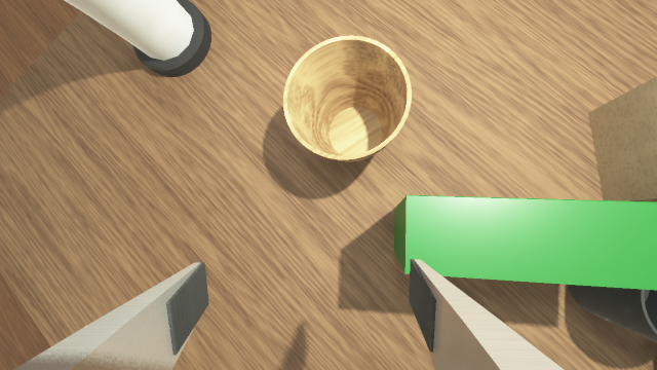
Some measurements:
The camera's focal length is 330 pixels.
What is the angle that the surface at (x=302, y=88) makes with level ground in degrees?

~81°.

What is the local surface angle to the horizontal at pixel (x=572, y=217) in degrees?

~0°.

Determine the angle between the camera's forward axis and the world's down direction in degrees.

~11°.

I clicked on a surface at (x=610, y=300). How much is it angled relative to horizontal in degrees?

~89°.

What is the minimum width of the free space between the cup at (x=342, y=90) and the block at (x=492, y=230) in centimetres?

~4 cm.

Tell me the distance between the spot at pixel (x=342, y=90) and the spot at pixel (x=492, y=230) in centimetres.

~19 cm.

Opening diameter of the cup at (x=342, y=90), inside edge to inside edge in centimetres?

~9 cm.

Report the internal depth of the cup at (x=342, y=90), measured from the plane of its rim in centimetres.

~10 cm.

